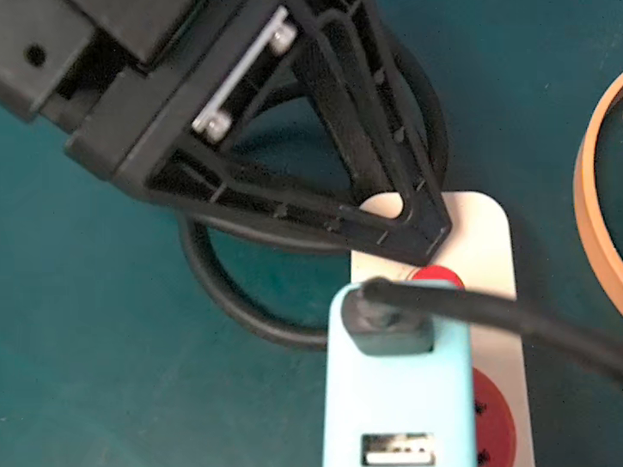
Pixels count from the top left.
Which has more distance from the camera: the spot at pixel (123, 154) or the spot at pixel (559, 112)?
the spot at pixel (559, 112)
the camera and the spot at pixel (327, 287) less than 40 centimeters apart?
yep
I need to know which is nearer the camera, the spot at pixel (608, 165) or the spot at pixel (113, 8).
the spot at pixel (113, 8)
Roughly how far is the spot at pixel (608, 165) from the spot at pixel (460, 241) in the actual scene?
7.4 centimeters
